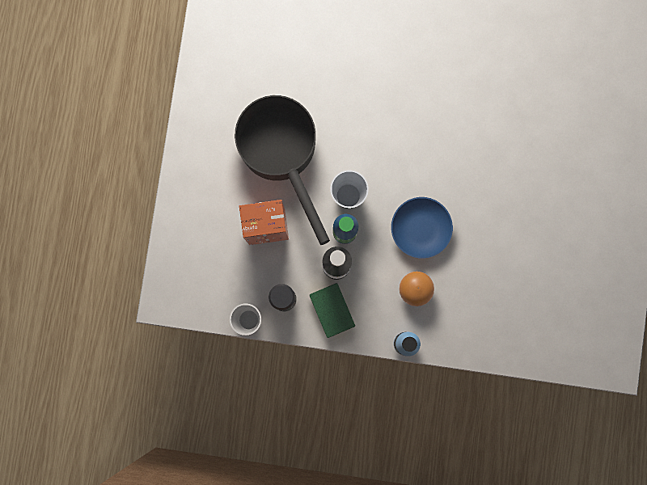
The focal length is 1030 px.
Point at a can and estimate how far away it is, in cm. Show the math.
Position in the image: (282, 297)
Endpoints: (270, 291), (294, 303)
Span in pixels = √((294 − 270)² + (303 − 291)²) = 27 px
Real span ≈ 5.6 cm
Depth = focal length × real span ÷ span in pixels = 1030 × 5.6 ÷ 27 = 213.6 cm
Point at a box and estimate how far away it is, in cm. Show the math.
Position in the image: (264, 222)
Endpoints: (242, 225), (285, 219)
Span in pixels = √((285 − 242)² + (225 − 219)²) = 43 px
Real span ≈ 8.7 cm
Depth = focal length × real span ÷ span in pixels = 1030 × 8.7 ÷ 43 = 208.4 cm
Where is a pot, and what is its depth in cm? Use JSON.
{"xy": [280, 146], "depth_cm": 225.0}
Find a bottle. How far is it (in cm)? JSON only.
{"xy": [407, 343], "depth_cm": 208.9}
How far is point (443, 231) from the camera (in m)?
2.23
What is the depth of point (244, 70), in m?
2.27
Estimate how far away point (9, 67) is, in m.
2.93
